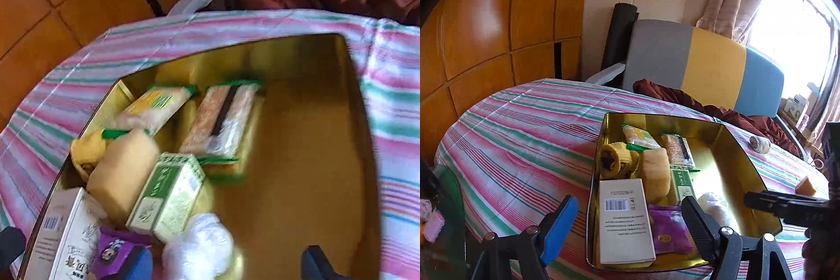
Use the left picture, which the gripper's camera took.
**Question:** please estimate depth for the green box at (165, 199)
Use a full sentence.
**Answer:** From the lens, the green box at (165, 199) is about 7.7 inches away.

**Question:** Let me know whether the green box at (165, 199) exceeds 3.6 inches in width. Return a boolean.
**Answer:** false

